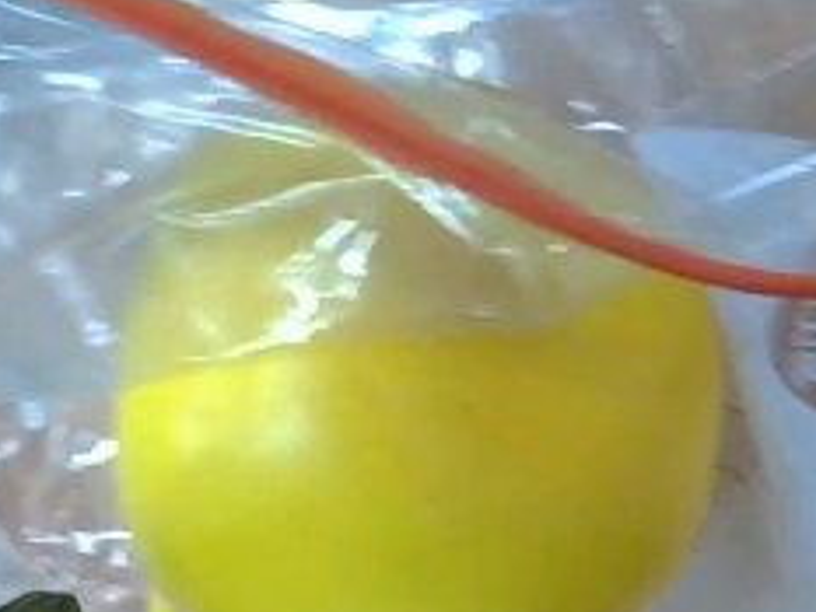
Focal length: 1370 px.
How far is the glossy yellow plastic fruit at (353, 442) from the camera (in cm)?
15.8
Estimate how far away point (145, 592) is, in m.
0.213
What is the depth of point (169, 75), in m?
0.194
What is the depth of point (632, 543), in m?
0.154
